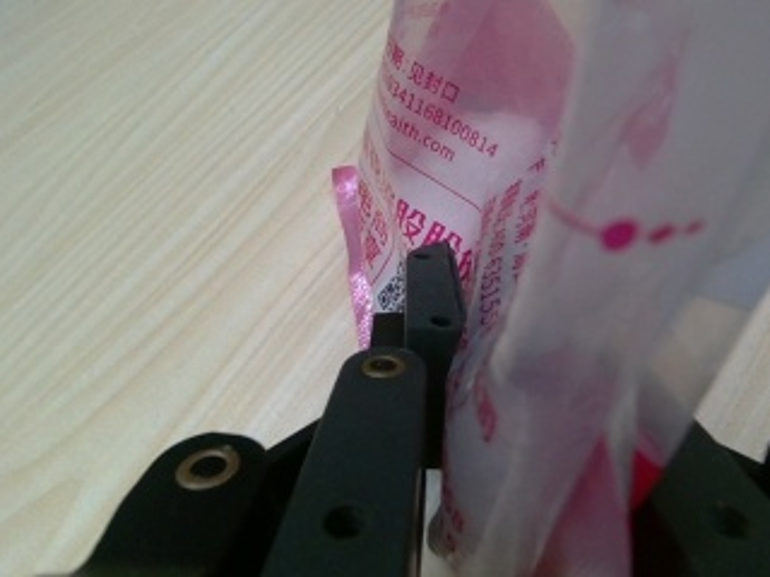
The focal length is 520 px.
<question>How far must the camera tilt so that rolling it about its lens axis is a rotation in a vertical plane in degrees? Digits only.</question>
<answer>55</answer>
